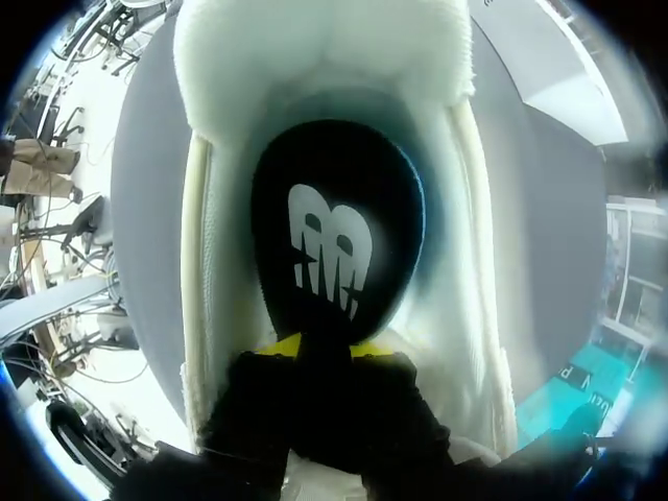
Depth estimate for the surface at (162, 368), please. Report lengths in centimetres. In camera coordinates, the surface at (162, 368) has a depth of 13.9 centimetres.
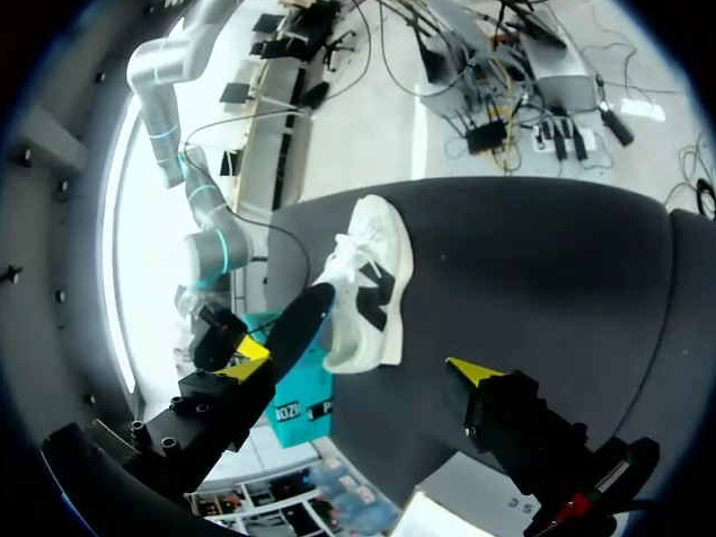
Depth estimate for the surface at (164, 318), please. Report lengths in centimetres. In camera coordinates, the surface at (164, 318) has a depth of 241.2 centimetres.
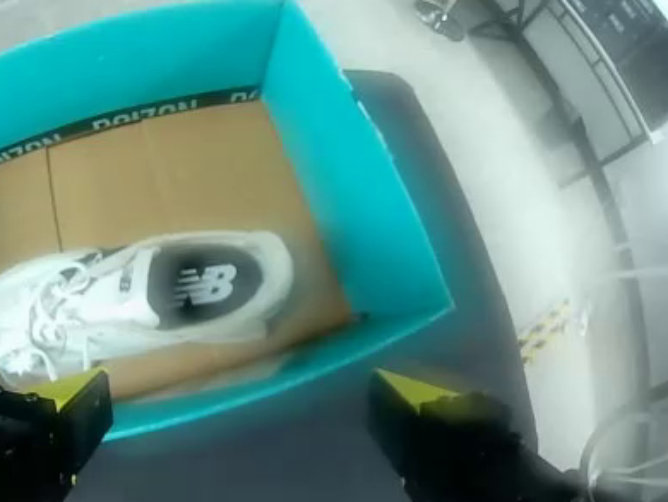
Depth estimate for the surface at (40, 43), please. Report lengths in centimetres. In camera coordinates, the surface at (40, 43) has a depth of 17.3 centimetres.
